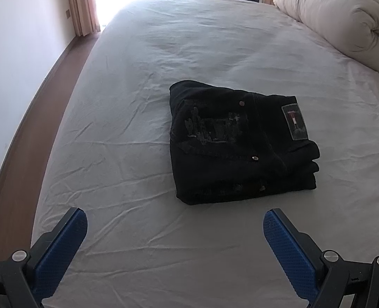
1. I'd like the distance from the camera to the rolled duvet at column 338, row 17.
79.7 cm.
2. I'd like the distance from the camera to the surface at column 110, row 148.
40.9 cm.
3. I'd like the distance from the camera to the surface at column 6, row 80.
101.3 cm.
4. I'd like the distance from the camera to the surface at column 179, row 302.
26.3 cm.
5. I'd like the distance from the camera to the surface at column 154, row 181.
37.8 cm.
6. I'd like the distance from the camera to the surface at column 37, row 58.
137.5 cm.
